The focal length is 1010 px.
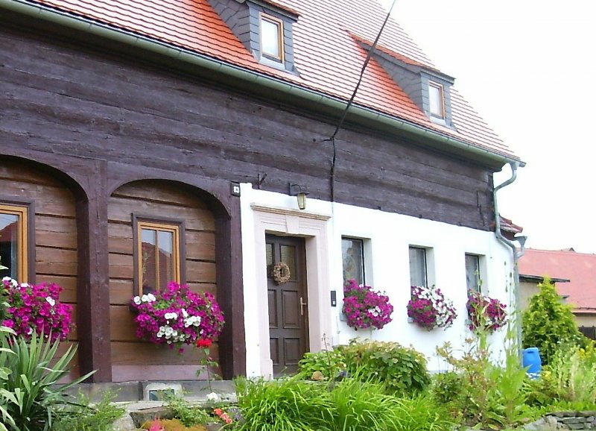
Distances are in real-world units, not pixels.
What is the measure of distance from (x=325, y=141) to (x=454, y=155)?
3.67 metres

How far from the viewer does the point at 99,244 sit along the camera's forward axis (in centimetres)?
1060

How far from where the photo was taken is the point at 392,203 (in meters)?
15.3

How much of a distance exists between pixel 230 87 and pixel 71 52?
95.2 inches

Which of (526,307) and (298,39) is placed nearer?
(298,39)

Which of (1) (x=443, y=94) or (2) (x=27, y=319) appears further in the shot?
(1) (x=443, y=94)

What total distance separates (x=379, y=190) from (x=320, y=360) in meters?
4.17

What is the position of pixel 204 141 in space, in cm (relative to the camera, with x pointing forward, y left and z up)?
(1208, 112, 89)

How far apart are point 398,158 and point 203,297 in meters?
5.22

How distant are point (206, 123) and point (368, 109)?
294cm

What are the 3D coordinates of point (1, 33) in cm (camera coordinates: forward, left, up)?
(998, 294, 181)

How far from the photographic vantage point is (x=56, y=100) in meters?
10.4

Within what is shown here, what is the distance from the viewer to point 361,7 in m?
19.3

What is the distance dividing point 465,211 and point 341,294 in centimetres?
411

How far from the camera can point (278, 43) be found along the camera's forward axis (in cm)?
1352

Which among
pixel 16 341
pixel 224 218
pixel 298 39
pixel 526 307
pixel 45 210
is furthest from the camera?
pixel 526 307

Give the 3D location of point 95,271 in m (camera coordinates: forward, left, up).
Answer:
(10.52, 2.11, -0.58)

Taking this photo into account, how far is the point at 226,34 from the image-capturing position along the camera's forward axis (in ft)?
42.8

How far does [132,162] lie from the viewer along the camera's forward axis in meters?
11.1

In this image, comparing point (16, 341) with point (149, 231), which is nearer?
point (16, 341)

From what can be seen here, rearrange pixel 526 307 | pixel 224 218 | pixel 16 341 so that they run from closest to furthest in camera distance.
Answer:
pixel 16 341 < pixel 224 218 < pixel 526 307

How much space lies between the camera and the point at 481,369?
1109 cm

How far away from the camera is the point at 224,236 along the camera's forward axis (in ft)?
40.3
